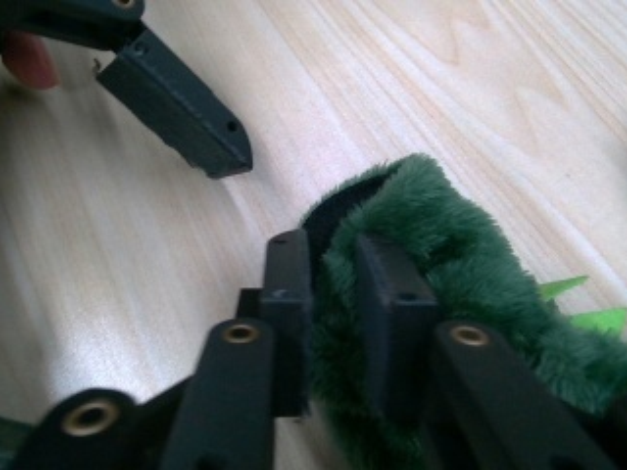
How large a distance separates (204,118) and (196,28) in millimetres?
68

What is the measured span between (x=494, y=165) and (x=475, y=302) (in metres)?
0.070

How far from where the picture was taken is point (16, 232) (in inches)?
4.58

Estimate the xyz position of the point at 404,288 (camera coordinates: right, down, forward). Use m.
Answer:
(0.015, 0.009, 0.072)

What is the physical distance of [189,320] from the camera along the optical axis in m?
0.111

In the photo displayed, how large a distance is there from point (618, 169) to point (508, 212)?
0.132 feet

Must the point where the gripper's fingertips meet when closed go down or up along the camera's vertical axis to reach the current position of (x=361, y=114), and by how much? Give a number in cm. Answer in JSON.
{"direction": "up", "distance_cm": 4.8}

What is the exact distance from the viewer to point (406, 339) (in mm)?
70

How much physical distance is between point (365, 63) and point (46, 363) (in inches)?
5.26

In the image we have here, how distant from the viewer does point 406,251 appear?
8.7 cm

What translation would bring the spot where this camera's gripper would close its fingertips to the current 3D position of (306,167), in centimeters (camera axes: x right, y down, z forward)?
(-0.4, -2.9, 1.8)

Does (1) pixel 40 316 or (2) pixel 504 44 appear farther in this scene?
(2) pixel 504 44

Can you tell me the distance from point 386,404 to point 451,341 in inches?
0.66

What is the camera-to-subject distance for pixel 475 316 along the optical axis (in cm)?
7.9

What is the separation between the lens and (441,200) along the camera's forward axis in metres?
0.089

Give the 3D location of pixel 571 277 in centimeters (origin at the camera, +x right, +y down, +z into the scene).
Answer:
(7.1, 1.2, 12.2)

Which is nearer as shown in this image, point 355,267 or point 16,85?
point 355,267

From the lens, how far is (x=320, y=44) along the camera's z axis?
151mm

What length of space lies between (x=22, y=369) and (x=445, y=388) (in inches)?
4.03

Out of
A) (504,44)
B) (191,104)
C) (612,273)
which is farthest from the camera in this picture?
(504,44)

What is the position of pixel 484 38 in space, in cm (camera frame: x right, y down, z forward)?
(6.1, -7.1, 15.6)

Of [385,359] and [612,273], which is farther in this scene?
[612,273]

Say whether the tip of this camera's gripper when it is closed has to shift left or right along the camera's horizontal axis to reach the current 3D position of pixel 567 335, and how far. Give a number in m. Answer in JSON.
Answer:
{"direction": "right", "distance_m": 0.045}

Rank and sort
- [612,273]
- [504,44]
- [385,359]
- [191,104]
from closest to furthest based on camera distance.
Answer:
[385,359] → [191,104] → [612,273] → [504,44]

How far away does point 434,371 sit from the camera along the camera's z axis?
0.213 ft

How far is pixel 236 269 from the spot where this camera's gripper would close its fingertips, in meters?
0.024

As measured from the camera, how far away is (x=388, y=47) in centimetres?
15.2
